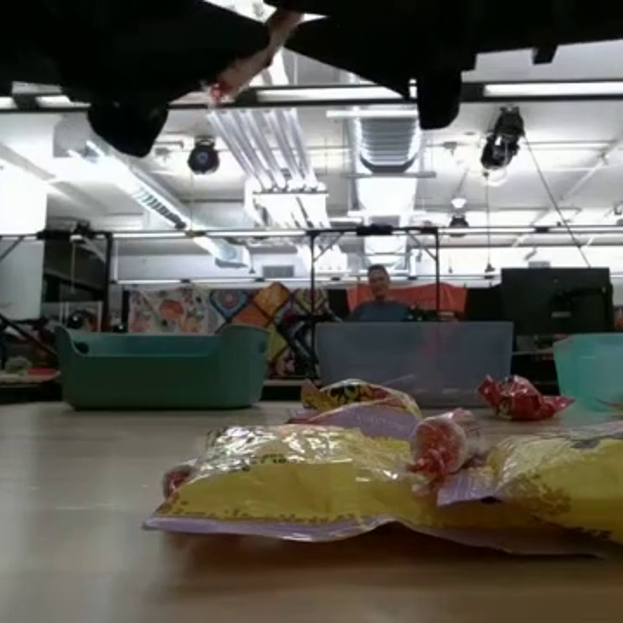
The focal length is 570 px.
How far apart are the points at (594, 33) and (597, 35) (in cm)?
0.3
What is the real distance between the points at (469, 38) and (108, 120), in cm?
21.3
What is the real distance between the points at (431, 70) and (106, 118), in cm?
20.2
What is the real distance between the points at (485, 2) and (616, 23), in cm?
6.9
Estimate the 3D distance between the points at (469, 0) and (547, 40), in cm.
5.2
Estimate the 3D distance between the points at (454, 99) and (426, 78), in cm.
4.0
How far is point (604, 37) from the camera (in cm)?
29.0
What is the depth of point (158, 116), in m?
0.370
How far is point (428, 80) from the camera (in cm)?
37.1
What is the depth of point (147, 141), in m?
0.343
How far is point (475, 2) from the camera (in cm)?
26.5
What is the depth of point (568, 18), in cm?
27.4
